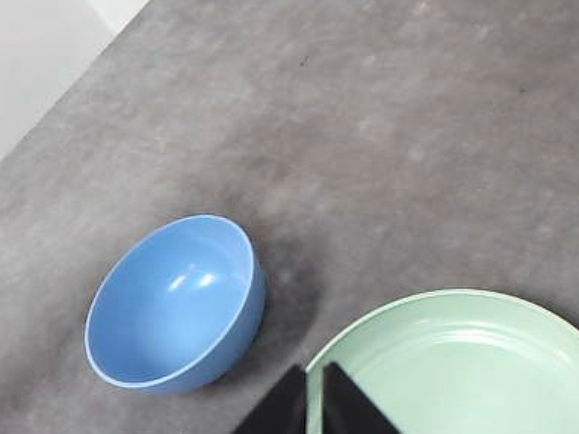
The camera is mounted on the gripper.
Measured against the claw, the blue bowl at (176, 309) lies left.
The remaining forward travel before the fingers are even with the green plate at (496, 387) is 22.0 cm.
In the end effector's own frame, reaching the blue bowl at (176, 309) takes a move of 10.4 cm left, 17.8 cm down and 35.9 cm forward.
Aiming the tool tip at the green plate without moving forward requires 10.4 cm right and 15.3 cm down.
